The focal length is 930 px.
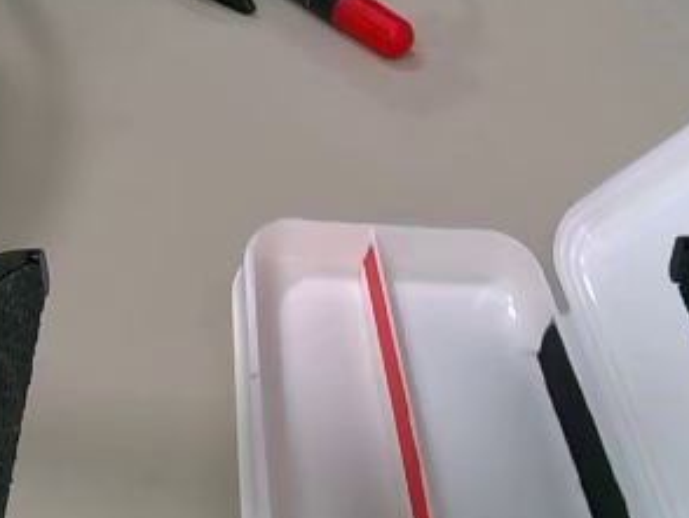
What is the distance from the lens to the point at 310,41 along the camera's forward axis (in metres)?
0.370

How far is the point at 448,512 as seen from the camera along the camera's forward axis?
230mm

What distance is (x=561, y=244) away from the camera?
275mm

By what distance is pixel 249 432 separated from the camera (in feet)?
0.751

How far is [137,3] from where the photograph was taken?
36.8 centimetres

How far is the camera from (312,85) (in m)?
0.349

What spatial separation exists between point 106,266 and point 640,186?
0.155m

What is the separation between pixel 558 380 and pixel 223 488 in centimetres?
9.9

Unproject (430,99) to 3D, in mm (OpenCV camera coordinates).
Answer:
(33, -62, 356)

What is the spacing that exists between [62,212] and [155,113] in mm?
60

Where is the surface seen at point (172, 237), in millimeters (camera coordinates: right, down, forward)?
(-52, -7, 279)

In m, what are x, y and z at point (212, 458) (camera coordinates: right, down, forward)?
(-0.033, 0.049, 0.228)

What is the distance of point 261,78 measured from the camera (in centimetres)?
34.7

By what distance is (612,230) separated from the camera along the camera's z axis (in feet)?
0.891

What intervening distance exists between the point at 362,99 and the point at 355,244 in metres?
0.087

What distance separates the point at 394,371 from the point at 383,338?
0.039 feet

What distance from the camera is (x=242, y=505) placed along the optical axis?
0.221m

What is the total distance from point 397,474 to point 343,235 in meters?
0.077
